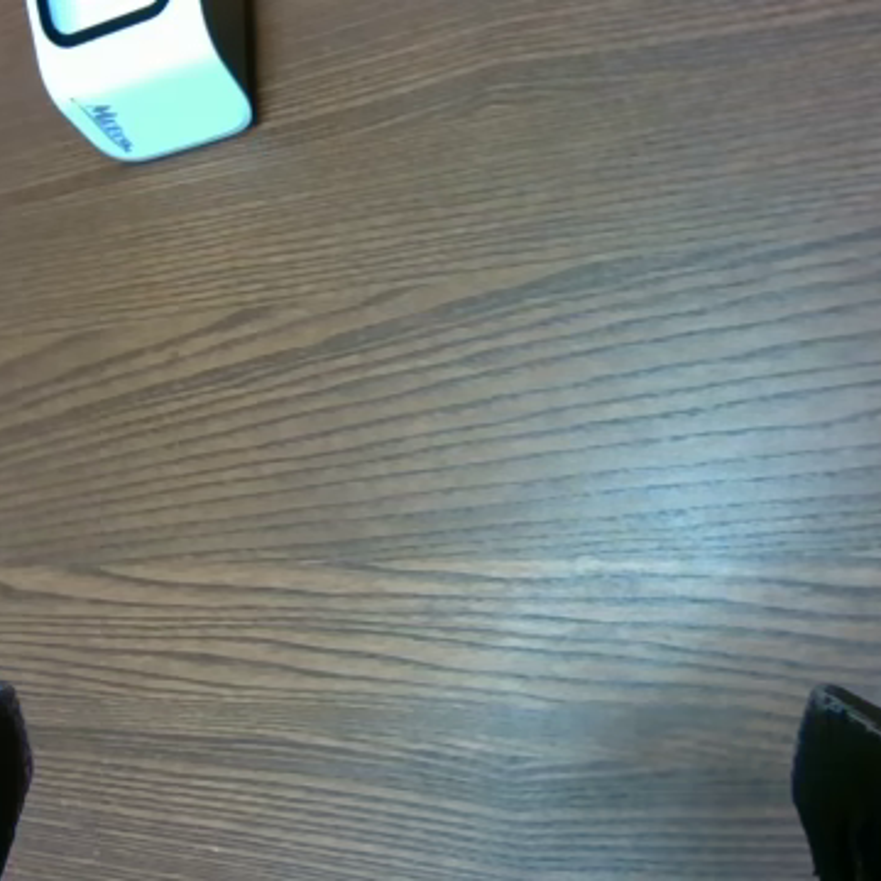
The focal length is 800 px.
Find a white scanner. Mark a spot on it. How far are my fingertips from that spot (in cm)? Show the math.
Where the fingertips would meet: pixel (404, 728), depth ≈ 9.5 cm
White scanner: pixel (145, 59), depth ≈ 35.3 cm
Forward = object depth - fingertip depth = 35.3 - 9.5 = 25.8 cm
Right of the fingertips ≈ -11.6 cm
Down from the fingertips ≈ -20.3 cm
Distance = √(forward² + right² + down²) = √(25.8² + (-11.6)² + (-20.3)²) = 34.8 cm
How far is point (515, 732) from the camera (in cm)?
29.8
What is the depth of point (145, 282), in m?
0.400
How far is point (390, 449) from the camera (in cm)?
33.7
